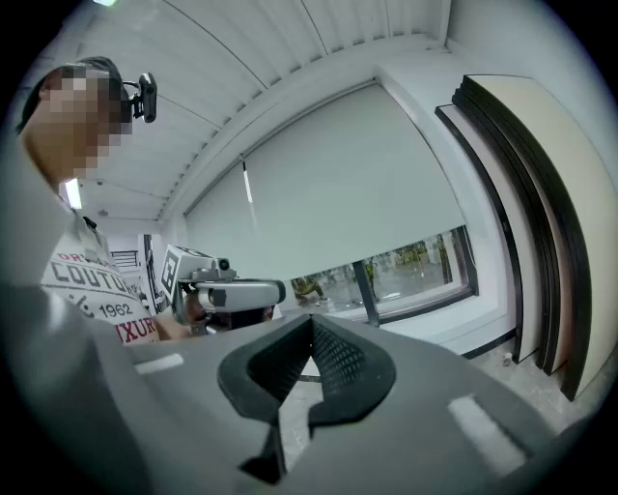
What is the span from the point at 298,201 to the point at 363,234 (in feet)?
1.99

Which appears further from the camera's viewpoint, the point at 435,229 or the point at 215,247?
the point at 215,247

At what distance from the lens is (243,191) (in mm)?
1484

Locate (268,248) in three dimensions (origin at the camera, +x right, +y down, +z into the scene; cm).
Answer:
(-42.2, 4.2, 134.9)

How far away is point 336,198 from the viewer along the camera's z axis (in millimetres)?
1104

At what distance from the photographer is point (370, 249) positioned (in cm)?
101.5

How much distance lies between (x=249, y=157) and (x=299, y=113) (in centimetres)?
73.5

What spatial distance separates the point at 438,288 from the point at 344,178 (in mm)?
1241

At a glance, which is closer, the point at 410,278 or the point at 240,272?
the point at 410,278

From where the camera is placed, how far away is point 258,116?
116.3 cm

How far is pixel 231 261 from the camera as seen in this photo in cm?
156.0

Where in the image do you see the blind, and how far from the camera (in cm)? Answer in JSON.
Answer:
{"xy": [339, 183], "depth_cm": 109.2}

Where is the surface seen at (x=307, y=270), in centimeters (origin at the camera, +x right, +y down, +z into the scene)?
(-4.9, 21.4, 120.2)

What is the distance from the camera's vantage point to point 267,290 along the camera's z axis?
142 millimetres

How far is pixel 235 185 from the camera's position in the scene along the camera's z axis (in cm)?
154.5

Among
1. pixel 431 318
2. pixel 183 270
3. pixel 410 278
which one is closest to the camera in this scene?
pixel 183 270

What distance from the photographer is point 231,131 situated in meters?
1.23

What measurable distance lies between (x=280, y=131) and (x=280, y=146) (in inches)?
8.33
